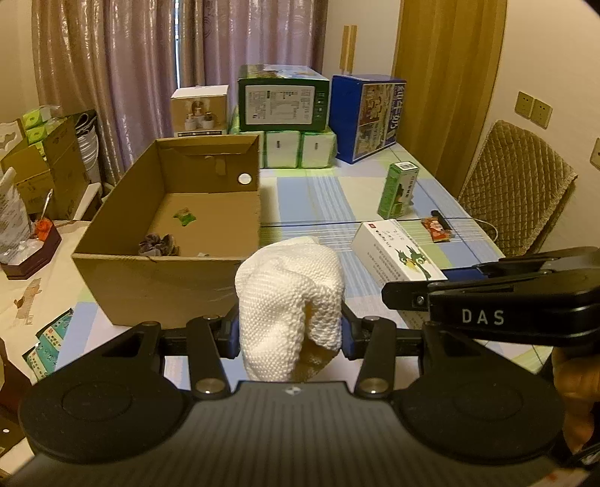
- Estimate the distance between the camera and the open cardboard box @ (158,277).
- 259 mm.
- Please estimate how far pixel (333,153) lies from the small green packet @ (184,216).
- 390 mm.
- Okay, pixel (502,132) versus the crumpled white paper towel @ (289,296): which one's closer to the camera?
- The crumpled white paper towel @ (289,296).
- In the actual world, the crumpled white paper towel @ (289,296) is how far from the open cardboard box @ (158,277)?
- 203 mm.
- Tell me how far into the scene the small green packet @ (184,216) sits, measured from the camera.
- 494 mm.
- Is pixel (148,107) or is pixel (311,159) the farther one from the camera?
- Pixel (148,107).
